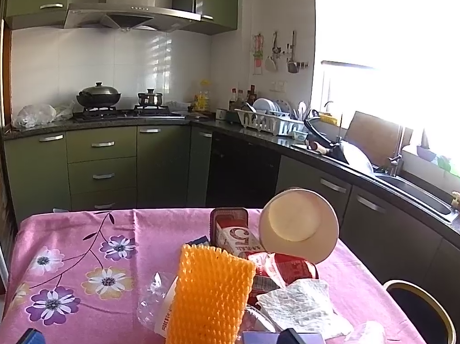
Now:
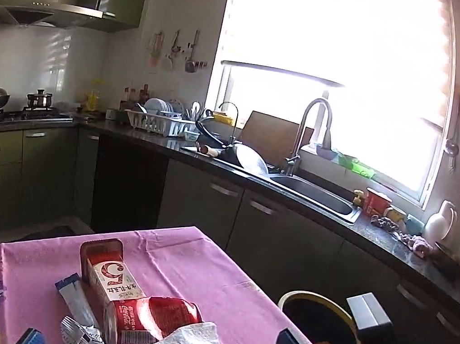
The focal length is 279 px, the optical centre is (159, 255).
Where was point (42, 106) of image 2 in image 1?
[153, 104]
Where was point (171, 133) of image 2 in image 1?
[281, 132]
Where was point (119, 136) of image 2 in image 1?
[231, 134]
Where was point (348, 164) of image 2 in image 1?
[446, 165]
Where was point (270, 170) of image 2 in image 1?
[375, 169]
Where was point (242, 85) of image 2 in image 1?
[344, 85]
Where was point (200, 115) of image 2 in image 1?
[307, 115]
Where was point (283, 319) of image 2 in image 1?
[387, 297]
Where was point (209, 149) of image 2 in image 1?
[319, 147]
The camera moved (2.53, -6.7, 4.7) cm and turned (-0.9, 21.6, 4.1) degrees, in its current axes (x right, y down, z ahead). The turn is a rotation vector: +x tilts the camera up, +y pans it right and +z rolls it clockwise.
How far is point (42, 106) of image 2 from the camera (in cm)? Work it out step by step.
Match in image 1: (153, 104)
Lens distortion: too large to triangulate
Depth ~ 166.5 cm
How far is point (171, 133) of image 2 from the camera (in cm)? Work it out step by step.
Match in image 1: (281, 132)
Lens distortion: too large to triangulate
Depth ~ 148.6 cm
